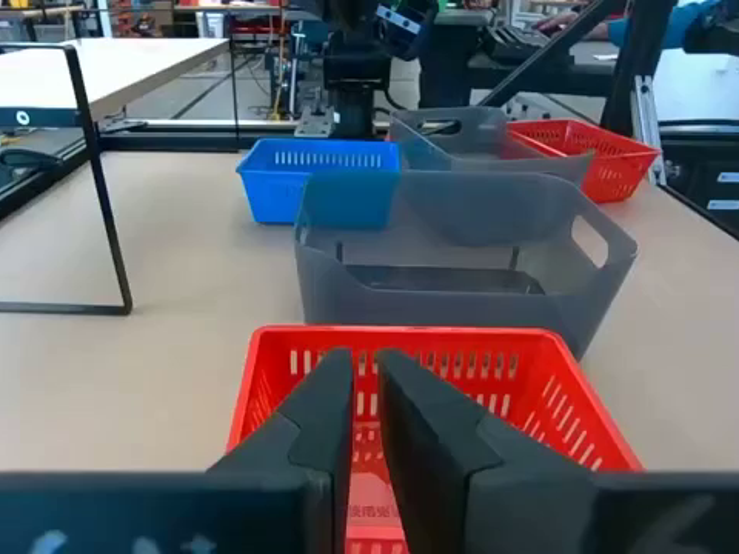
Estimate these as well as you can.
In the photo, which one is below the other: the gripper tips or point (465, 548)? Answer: point (465, 548)
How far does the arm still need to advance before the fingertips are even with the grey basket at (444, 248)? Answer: around 30.5 cm
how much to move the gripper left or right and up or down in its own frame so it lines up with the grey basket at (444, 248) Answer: 9.3 cm right, 6.1 cm down
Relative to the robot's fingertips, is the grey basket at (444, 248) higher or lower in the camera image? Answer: higher
